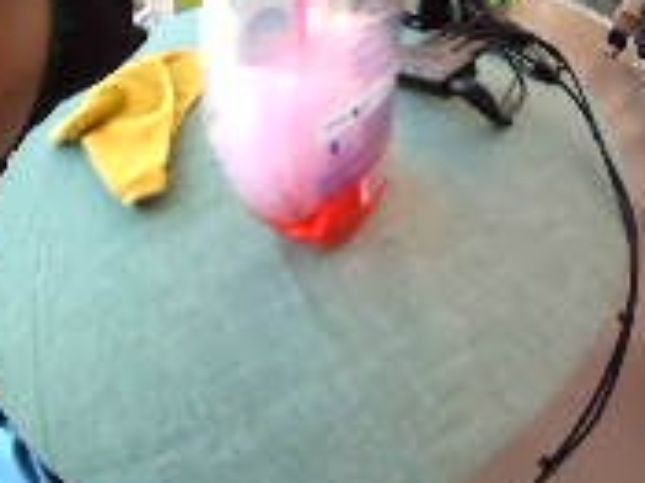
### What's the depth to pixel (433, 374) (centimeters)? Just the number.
12.2

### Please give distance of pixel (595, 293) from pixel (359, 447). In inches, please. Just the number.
6.5

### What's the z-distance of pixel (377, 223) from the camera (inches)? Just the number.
6.5

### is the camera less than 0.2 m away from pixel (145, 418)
Yes.

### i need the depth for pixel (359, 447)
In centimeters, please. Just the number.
10.7

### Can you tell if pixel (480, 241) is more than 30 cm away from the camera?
No.

